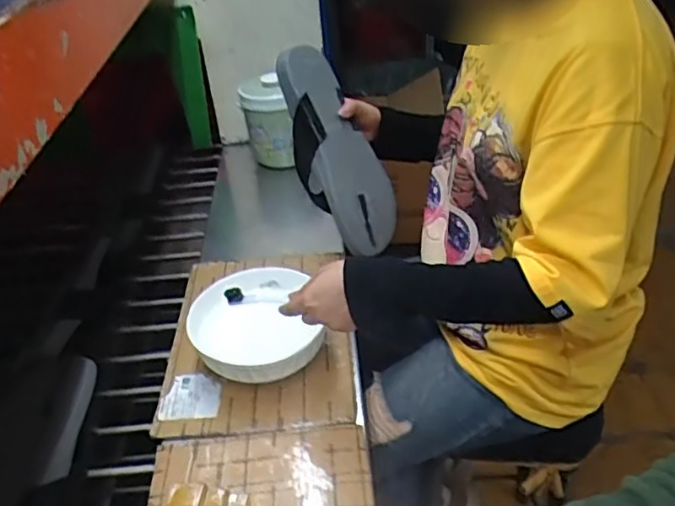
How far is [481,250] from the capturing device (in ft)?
2.699

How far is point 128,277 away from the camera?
1135mm

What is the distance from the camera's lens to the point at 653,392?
1.777 meters

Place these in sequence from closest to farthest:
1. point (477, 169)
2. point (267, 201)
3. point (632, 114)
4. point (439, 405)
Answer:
1. point (632, 114)
2. point (477, 169)
3. point (439, 405)
4. point (267, 201)

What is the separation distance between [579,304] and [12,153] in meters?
0.534

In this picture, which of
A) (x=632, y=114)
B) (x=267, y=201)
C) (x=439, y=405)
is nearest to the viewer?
(x=632, y=114)

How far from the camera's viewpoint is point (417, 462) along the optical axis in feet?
2.932

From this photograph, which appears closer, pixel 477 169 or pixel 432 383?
pixel 477 169

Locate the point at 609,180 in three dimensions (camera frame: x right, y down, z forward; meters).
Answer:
(0.265, -0.070, 0.617)

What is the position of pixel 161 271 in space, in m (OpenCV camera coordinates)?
(-0.313, 0.034, 1.128)

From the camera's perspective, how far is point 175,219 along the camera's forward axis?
125.9cm

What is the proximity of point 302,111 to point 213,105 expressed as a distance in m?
0.606

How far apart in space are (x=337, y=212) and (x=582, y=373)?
1.298ft

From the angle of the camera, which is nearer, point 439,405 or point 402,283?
point 402,283

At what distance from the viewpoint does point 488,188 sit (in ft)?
2.452

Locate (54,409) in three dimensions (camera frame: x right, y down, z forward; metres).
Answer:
(-0.325, 0.180, 0.727)

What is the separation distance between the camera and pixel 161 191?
131.7 centimetres

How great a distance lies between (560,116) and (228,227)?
901 millimetres

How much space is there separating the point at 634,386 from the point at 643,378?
0.202 ft

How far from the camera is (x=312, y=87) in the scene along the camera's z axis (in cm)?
86.3

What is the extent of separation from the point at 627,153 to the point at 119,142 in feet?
3.557

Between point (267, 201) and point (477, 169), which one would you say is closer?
point (477, 169)

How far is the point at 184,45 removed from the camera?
4.314 feet
